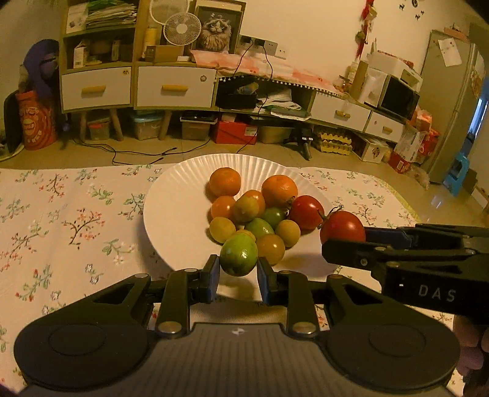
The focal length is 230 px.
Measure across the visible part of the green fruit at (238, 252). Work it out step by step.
Real span ≈ 3.2 cm
Opposite edges: (236, 231), (241, 276)
Span in the image = √((241 − 236)² + (276 − 231)²) = 45 px
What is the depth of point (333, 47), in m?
1.125
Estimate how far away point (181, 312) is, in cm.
6.8
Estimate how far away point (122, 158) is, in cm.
91.9
